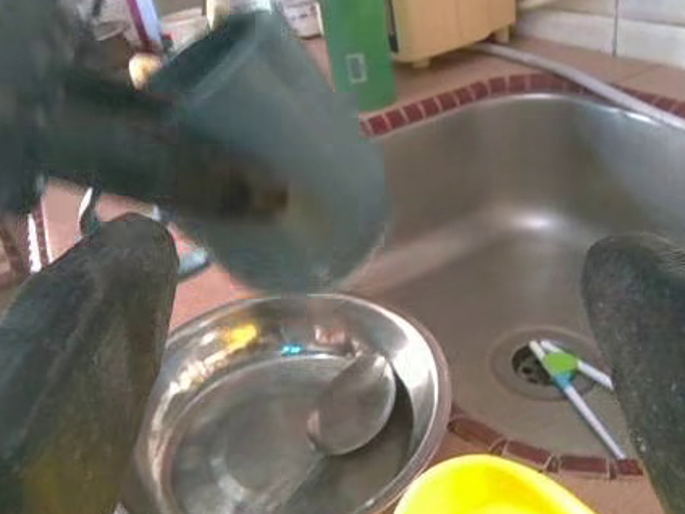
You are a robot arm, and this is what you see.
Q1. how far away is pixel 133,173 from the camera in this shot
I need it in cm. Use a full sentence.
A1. The depth of pixel 133,173 is 18.2 cm.

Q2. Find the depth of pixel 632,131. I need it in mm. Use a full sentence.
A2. From the viewpoint of this photo, pixel 632,131 is 531 mm away.

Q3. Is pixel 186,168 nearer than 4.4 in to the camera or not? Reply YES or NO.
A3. NO

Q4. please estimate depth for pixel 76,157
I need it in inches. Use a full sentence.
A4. In camera coordinates, pixel 76,157 has a depth of 6.8 in.

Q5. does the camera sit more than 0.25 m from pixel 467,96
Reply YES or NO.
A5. YES

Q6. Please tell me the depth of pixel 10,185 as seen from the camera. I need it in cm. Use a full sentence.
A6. From where the picture was taken, pixel 10,185 is about 17.3 cm away.

